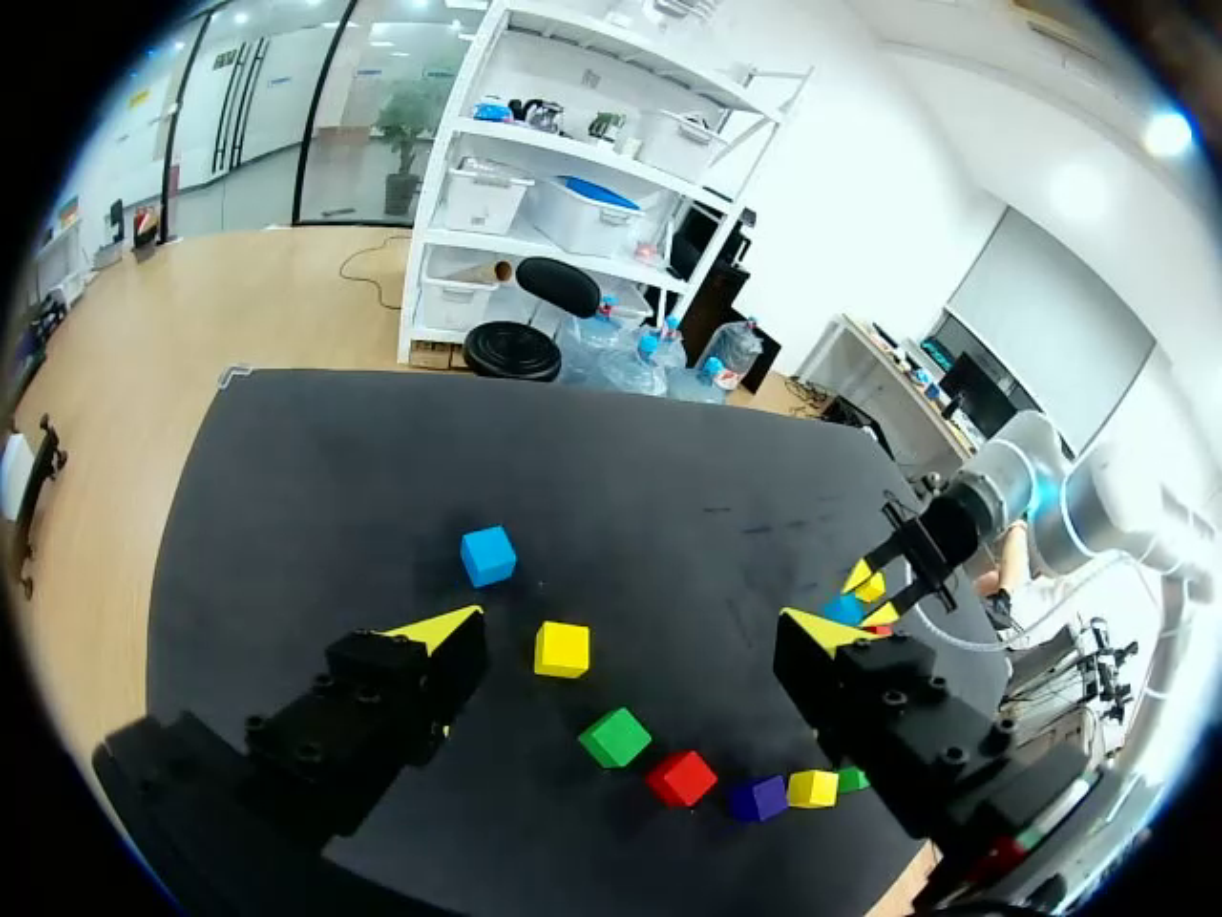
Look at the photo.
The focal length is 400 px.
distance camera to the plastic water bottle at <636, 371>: 1.316 metres
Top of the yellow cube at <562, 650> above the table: 0.030 metres
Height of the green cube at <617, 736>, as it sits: 0.029 metres
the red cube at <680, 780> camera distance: 0.197 metres
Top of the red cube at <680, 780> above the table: 0.030 metres
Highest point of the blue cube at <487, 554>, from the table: 0.030 metres
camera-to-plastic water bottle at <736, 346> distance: 2.084 metres
